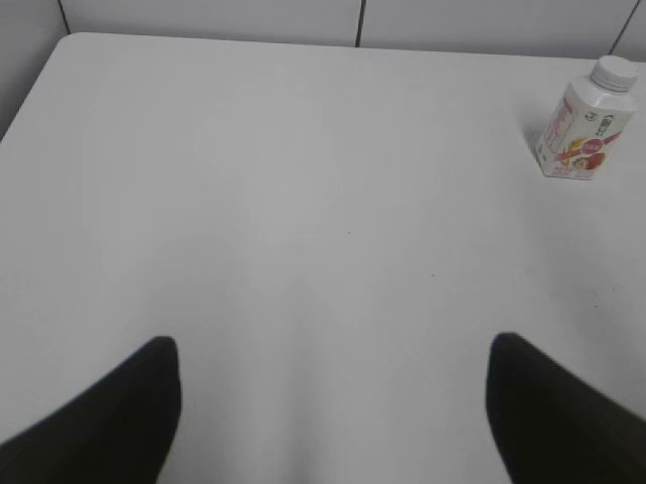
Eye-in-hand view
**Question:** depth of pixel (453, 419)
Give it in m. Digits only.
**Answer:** 0.360

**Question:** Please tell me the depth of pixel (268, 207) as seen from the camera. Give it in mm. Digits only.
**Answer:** 489

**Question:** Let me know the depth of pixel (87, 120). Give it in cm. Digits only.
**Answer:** 55.5

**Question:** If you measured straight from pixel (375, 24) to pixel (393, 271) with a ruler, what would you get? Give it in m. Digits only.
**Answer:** 0.403

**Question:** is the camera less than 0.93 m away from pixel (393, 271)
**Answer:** yes

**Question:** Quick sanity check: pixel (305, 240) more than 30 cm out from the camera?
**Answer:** yes

